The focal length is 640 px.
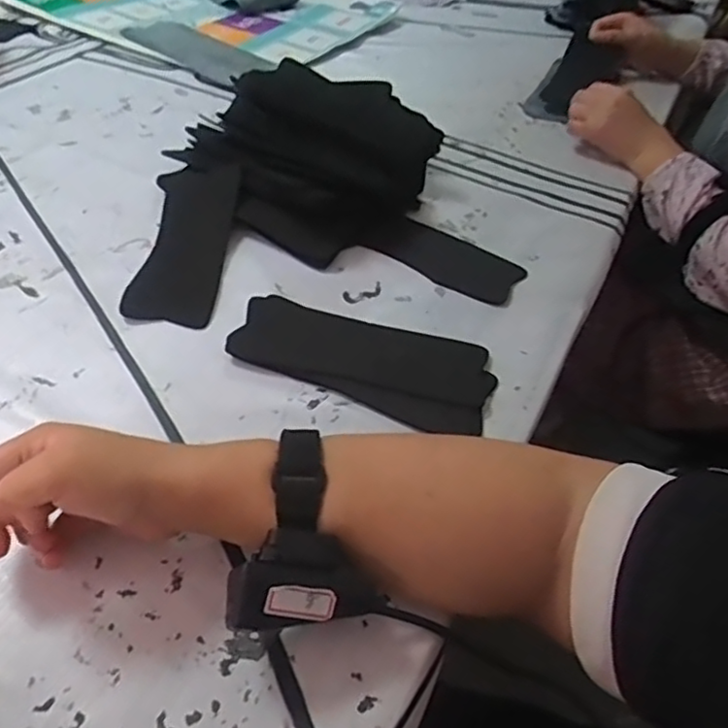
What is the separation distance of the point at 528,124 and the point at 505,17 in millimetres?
387

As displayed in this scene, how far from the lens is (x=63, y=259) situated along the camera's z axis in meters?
0.554

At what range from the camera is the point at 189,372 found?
0.472 meters

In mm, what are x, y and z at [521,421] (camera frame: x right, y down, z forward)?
(114, 42, 466)

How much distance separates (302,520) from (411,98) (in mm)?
756

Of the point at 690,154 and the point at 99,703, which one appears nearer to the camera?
the point at 99,703

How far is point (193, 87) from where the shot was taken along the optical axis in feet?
2.700

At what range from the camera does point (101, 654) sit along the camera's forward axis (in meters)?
0.331

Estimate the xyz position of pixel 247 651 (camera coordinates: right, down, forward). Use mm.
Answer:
(-61, 151, 338)

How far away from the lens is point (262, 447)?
34.7cm

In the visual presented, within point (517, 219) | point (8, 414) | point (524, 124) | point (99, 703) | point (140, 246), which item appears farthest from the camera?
point (524, 124)

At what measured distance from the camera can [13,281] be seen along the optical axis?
0.525 m

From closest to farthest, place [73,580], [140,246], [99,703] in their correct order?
1. [99,703]
2. [73,580]
3. [140,246]

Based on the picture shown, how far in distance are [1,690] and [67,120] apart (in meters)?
0.621

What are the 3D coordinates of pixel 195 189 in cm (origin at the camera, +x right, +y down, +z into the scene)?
(-16.1, -16.7, 61.6)

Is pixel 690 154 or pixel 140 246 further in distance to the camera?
pixel 690 154

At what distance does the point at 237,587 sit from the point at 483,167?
58.6cm

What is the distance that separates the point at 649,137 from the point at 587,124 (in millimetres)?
84

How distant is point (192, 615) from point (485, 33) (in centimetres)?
103.6

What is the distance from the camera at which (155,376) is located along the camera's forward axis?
0.468 m

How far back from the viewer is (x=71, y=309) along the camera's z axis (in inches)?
20.09

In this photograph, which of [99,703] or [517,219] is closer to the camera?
[99,703]

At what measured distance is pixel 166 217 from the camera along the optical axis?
0.601 meters
